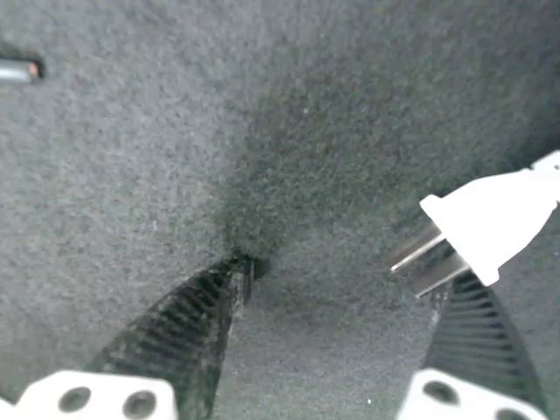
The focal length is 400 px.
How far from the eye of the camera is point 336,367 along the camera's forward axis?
0.442ft

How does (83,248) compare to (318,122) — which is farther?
(83,248)

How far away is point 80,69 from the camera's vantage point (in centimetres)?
8.2

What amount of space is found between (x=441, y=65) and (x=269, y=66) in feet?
0.111

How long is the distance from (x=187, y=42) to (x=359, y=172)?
47 millimetres

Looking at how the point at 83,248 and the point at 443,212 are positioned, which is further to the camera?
the point at 83,248

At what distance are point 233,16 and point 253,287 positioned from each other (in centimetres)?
7.2

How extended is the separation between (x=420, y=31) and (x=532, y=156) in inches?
1.57

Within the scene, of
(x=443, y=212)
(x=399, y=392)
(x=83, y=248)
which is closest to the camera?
(x=443, y=212)

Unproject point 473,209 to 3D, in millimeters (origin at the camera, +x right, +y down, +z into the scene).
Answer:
(44, 1, 89)

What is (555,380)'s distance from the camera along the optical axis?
0.436 feet

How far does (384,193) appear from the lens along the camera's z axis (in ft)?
0.316

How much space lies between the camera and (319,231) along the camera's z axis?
0.103 metres

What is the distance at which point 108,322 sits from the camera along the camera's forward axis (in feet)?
0.426

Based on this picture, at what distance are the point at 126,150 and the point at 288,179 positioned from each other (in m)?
0.038

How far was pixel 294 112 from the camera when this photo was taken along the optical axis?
0.086 metres

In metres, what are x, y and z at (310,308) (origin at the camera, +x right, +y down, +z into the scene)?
(0.011, 0.032, 0.122)

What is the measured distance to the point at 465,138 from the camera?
0.087 metres

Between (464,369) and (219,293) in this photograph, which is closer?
(464,369)

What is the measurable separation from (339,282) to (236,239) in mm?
32

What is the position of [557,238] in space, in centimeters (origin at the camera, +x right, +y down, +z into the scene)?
(7.2, 0.9, 10.1)

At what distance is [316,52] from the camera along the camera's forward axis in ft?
0.257

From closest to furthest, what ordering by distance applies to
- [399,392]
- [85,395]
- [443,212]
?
[85,395], [443,212], [399,392]
